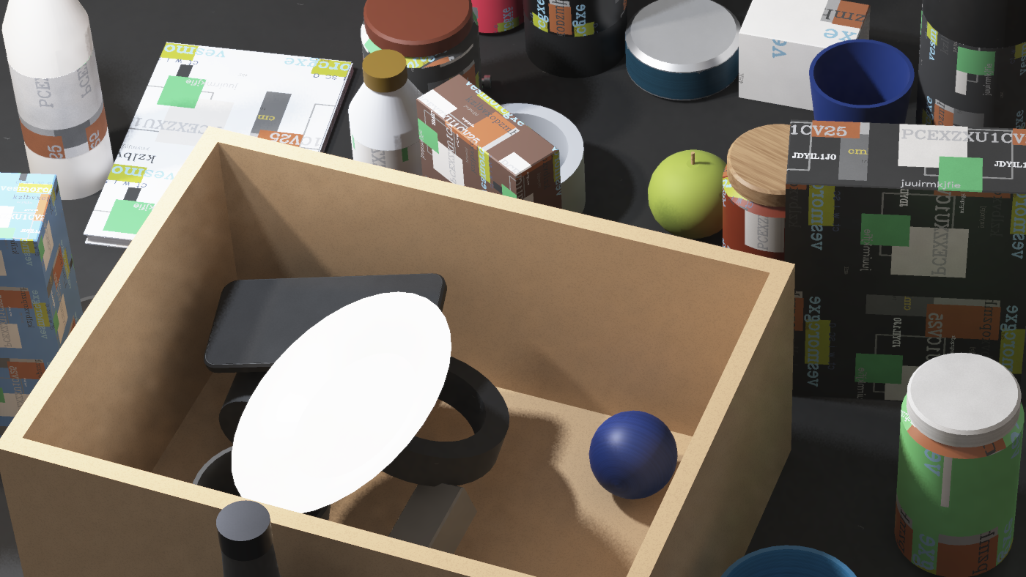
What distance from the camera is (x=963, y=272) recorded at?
211.4cm

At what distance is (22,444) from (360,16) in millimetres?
633

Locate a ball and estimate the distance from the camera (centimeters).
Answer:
(633, 455), 211.0 centimeters

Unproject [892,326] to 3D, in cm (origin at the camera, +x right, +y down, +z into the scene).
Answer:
(24.5, 2.4, 215.5)

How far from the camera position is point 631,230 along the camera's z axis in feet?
6.84

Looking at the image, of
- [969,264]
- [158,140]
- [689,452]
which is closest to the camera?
[689,452]

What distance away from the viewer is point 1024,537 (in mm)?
2115

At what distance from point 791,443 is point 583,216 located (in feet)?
0.72

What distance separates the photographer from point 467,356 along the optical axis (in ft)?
7.27

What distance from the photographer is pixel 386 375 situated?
6.785 ft

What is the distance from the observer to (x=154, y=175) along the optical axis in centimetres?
237.9

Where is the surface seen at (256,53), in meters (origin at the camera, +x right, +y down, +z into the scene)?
(-0.190, -0.174, 2.468)

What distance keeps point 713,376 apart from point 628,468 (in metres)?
0.09

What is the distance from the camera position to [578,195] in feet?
7.63

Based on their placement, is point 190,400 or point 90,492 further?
point 190,400

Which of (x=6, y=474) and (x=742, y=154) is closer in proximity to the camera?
(x=6, y=474)

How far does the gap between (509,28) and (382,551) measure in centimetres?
67.3

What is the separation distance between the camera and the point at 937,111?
2275 mm
